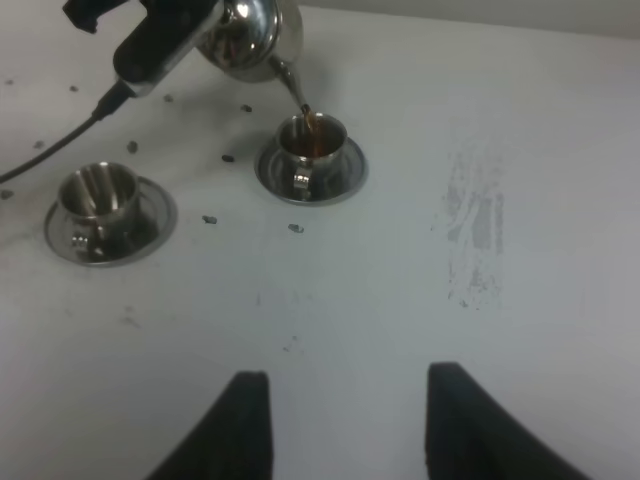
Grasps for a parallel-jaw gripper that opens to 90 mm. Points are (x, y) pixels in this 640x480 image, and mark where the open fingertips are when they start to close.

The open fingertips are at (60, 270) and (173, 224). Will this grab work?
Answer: No

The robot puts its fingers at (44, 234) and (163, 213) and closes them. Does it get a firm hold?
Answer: Yes

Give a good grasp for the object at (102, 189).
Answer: [[50, 237], [162, 200]]

